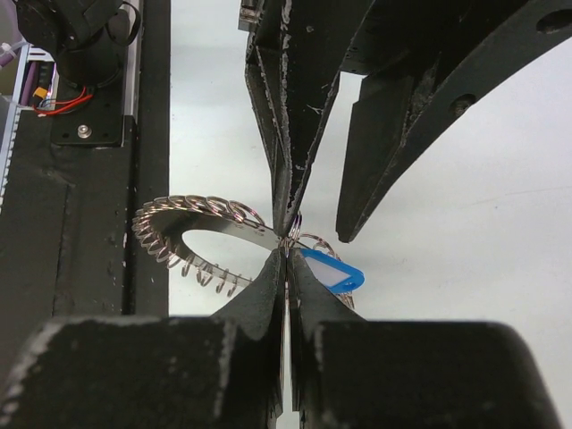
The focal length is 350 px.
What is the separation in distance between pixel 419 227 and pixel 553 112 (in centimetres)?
31.6

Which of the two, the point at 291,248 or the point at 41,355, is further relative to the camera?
the point at 291,248

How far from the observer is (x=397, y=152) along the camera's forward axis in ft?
0.41

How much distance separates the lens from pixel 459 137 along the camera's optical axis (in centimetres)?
47.9

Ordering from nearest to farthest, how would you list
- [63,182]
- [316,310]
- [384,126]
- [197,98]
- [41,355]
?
[41,355]
[316,310]
[384,126]
[63,182]
[197,98]

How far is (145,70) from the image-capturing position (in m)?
0.44

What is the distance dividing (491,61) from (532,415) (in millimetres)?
98

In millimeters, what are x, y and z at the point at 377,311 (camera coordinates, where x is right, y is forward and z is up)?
(94, 374, -102)

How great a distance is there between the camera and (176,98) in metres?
0.43

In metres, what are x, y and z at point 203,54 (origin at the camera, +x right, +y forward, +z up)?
(-0.114, 0.457, 0.213)

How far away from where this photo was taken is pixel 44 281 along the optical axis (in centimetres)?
32.6

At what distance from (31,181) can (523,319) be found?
55.9 cm

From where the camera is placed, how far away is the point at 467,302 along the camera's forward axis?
0.40 metres

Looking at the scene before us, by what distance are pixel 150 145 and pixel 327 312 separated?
0.38 m

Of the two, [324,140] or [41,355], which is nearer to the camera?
[41,355]

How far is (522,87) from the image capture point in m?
0.53

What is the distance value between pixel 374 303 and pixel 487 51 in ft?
1.04

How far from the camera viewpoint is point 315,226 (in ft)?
1.30

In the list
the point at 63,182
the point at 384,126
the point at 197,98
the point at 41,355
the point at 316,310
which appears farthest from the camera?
the point at 197,98

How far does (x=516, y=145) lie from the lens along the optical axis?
49.0 cm

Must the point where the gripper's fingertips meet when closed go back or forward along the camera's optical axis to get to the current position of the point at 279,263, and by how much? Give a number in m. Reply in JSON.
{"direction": "back", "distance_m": 0.028}

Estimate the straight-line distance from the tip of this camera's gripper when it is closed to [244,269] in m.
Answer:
0.22

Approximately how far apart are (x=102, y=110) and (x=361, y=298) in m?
0.36

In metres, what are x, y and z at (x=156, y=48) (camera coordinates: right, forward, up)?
(-0.174, 0.452, 0.219)

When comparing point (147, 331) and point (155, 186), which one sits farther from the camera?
point (155, 186)

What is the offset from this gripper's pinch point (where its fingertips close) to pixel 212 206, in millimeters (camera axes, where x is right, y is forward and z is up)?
(-38, 29, 22)

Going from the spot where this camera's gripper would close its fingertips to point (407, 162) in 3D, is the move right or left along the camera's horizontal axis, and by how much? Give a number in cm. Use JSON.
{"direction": "right", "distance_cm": 4.5}
